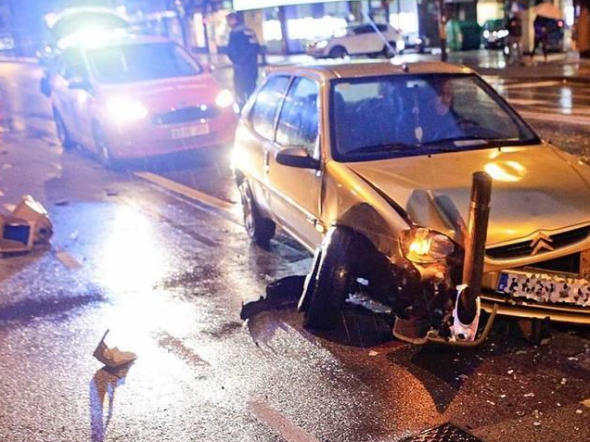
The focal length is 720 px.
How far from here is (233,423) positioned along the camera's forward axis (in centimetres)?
377

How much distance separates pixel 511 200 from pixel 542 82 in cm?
1841

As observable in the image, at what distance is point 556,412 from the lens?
3.70m

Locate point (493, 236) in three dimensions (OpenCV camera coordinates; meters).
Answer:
(1.09, 0.09, 4.06)

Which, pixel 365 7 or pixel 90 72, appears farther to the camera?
pixel 365 7

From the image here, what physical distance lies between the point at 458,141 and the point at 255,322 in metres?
1.93

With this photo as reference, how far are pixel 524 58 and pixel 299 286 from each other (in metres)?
27.0

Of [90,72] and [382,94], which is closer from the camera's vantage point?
[382,94]

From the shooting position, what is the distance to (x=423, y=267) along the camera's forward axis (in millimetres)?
4102

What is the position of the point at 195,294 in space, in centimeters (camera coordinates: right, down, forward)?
(-79, 58, 572)

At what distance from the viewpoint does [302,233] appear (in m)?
5.53

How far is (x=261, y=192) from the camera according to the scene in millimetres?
6406

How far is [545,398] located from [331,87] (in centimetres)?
269

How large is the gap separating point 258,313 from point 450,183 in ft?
5.49

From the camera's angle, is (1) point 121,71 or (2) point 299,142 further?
(1) point 121,71

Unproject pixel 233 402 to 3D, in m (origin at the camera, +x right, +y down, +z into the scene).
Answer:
(-0.34, 1.00, 3.98)

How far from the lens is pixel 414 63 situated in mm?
5857

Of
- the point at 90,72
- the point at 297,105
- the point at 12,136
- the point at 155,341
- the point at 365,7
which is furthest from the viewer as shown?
the point at 365,7

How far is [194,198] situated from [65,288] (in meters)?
3.20

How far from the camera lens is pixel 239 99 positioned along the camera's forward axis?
15.4 metres

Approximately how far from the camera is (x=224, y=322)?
16.8 ft

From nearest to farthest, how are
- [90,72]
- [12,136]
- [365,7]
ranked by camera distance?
[90,72] < [12,136] < [365,7]

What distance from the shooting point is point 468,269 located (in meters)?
3.93
